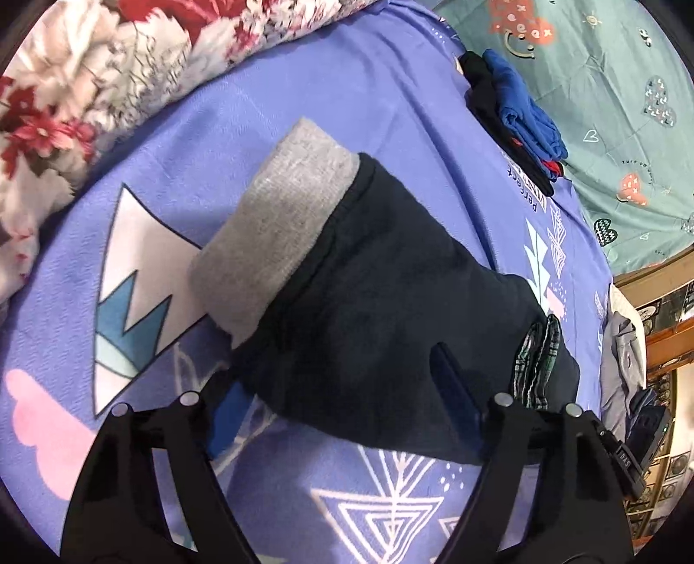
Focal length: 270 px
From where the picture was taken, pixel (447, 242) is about 16 cm away.
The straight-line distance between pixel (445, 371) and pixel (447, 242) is 9 cm.
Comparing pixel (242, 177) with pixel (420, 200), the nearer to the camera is pixel (242, 177).
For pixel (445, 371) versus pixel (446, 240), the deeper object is pixel (446, 240).
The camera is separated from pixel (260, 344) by 10 cm.
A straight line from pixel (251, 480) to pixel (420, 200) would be 23 cm long.
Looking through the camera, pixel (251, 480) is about 9 cm away.
